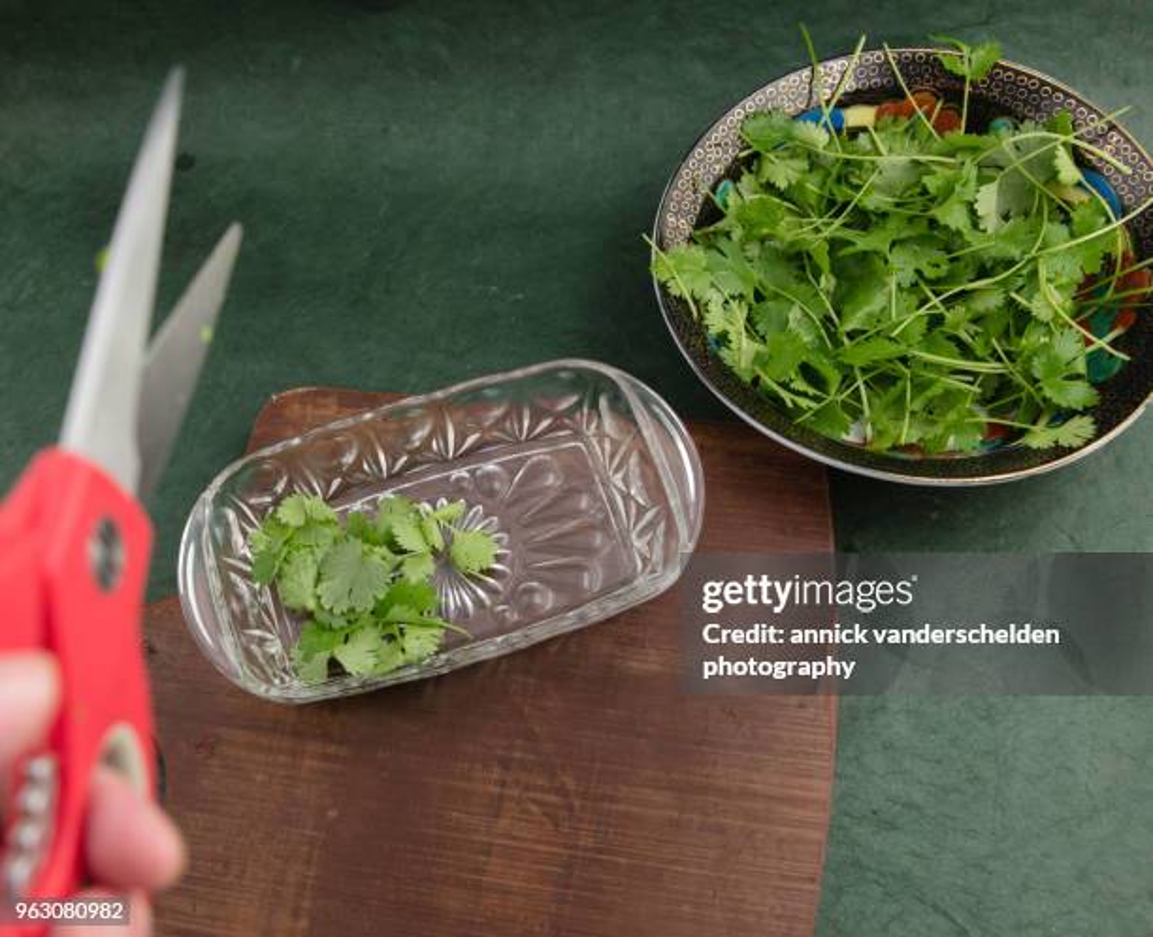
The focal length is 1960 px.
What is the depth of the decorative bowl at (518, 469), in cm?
70.8
